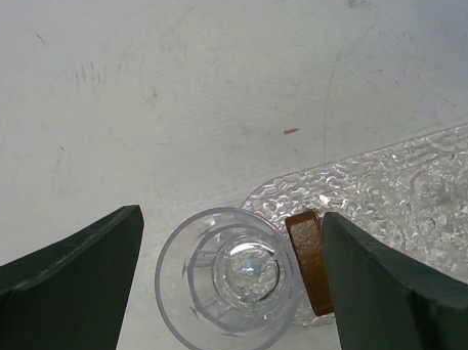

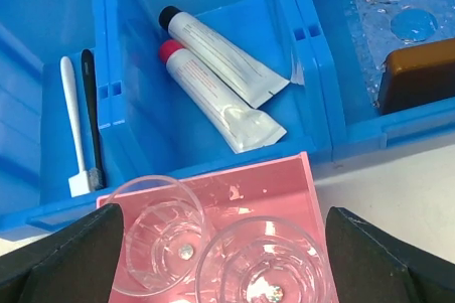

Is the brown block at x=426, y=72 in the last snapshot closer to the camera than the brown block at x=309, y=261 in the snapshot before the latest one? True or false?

False.

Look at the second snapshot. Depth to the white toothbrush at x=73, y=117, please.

421 mm.

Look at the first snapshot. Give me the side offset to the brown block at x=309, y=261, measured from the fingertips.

Right by 42 mm.

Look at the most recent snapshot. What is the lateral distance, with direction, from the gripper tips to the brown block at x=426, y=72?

Right by 147 mm.

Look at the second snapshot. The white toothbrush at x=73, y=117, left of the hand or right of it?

Left.

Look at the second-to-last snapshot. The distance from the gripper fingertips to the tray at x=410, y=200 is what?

206 mm.

